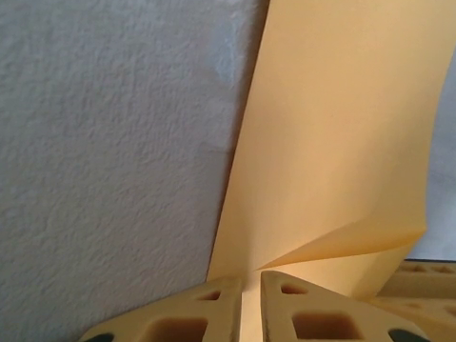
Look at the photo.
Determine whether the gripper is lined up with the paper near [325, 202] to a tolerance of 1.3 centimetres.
no

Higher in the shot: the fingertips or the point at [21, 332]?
the fingertips

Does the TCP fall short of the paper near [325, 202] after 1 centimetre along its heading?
yes

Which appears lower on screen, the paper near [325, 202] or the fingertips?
the fingertips

